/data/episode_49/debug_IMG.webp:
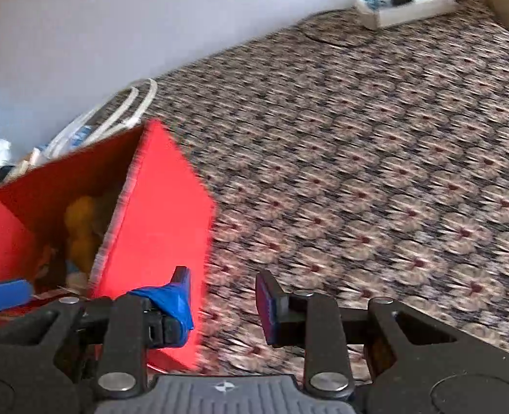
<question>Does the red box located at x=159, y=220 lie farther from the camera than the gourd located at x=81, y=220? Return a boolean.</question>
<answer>false</answer>
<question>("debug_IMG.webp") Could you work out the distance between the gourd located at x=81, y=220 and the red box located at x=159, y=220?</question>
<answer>0.139 m</answer>
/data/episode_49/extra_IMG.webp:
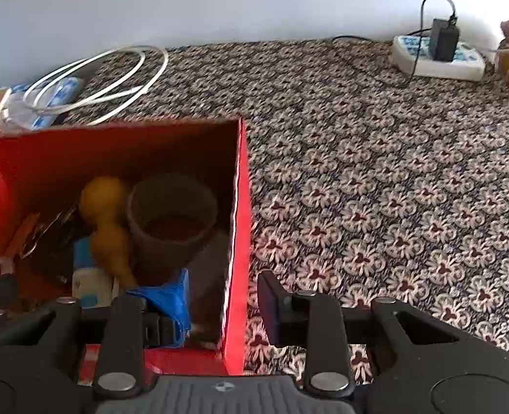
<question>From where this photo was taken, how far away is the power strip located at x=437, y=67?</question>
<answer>0.516 m</answer>
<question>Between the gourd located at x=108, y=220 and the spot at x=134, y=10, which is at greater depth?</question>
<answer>the spot at x=134, y=10</answer>
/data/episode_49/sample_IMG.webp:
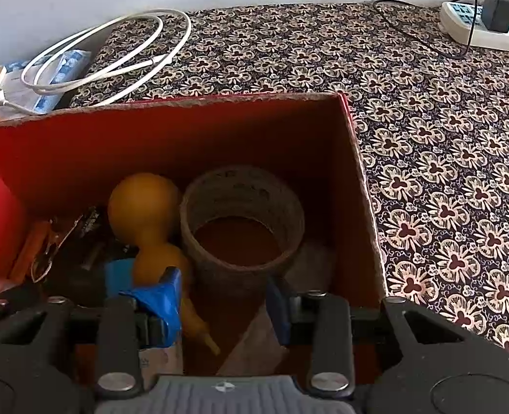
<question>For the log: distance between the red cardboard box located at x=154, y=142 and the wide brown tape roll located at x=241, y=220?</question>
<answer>0.099 m</answer>
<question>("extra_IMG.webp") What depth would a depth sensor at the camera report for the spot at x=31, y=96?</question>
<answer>0.581 m</answer>
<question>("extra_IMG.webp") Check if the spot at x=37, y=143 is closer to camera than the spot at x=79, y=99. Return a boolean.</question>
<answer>true</answer>
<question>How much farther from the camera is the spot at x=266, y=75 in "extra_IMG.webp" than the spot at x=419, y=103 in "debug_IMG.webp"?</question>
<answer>0.176 m</answer>
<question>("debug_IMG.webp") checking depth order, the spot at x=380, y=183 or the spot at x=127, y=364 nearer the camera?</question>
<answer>the spot at x=127, y=364</answer>
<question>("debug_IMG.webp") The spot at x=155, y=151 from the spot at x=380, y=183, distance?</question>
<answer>0.210 m</answer>
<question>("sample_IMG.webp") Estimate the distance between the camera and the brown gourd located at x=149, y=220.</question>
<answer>0.233 m</answer>
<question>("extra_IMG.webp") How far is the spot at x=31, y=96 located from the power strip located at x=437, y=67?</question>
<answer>0.743 m</answer>
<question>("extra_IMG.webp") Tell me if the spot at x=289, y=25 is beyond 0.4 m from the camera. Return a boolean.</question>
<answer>true</answer>
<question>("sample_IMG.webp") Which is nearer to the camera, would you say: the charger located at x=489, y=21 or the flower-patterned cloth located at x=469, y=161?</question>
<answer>the flower-patterned cloth</answer>
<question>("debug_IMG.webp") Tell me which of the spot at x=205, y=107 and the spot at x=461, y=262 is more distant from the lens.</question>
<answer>the spot at x=205, y=107</answer>
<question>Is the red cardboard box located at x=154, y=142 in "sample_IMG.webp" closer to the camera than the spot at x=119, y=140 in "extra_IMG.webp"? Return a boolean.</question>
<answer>true</answer>
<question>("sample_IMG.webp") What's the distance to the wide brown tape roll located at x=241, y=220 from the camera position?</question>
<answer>0.294 m</answer>
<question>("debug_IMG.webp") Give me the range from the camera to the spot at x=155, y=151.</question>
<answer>0.299 m</answer>
